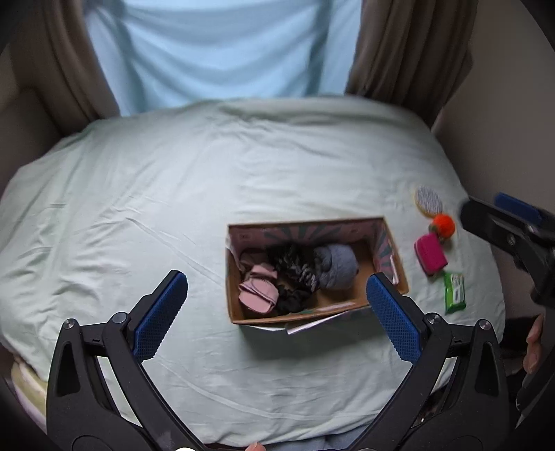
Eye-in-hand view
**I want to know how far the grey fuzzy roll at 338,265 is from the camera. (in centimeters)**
Approximately 39 cm.

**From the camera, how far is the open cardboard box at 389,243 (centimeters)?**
The depth is 39 cm.

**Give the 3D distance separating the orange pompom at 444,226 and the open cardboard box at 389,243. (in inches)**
10 in

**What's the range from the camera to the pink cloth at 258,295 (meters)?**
Roughly 0.37 m from the viewpoint.

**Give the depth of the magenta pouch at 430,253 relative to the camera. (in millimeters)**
439 mm.

